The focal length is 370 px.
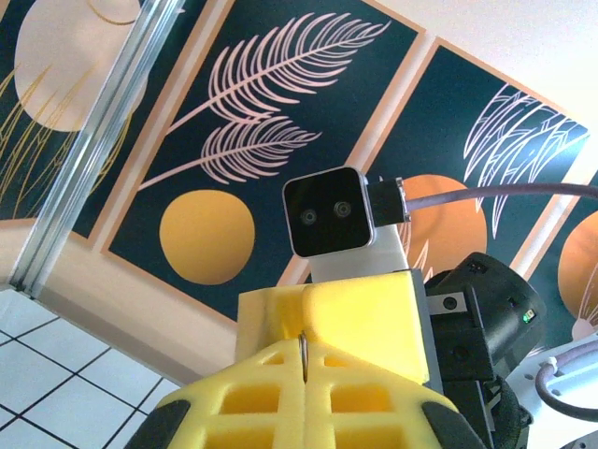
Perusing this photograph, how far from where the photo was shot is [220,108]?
65.9 centimetres

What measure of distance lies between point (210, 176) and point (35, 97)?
27.7 cm

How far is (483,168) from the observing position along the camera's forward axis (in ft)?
2.13

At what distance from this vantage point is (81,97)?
0.60m

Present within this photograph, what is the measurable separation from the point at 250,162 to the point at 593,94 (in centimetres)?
60.5

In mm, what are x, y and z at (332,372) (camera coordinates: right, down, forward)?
(7, 29, 74)

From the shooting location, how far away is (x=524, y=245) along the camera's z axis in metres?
0.66

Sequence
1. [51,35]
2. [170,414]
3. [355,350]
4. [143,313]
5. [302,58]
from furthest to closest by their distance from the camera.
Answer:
[143,313] → [302,58] → [51,35] → [355,350] → [170,414]

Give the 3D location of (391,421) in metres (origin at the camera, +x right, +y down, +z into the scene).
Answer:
(0.015, 0.031, 0.059)

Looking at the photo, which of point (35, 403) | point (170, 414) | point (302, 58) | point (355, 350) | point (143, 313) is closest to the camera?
point (170, 414)

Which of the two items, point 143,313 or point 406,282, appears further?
point 143,313

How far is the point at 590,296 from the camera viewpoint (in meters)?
0.66

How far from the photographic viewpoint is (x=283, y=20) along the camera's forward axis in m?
0.64

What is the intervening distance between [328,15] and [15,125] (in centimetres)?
51.5

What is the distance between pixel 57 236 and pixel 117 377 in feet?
0.96

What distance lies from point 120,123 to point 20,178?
0.18 metres

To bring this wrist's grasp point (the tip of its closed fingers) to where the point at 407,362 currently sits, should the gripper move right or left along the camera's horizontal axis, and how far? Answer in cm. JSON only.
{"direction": "right", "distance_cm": 2.8}

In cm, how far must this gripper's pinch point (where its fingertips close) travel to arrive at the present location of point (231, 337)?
63.7

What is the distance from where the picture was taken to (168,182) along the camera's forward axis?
67.4 centimetres

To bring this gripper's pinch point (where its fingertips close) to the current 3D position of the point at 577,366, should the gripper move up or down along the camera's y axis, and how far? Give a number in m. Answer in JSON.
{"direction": "down", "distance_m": 0.077}

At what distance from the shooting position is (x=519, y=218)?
0.65 meters

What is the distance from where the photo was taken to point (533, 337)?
226 mm

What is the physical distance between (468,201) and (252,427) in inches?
26.68

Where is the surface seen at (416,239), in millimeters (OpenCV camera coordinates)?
(215, 24, 666)

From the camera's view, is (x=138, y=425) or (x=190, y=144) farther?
(x=190, y=144)

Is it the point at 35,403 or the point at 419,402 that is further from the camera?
the point at 35,403

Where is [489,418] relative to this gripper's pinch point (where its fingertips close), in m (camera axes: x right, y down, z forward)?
(0.070, 0.037, 0.043)
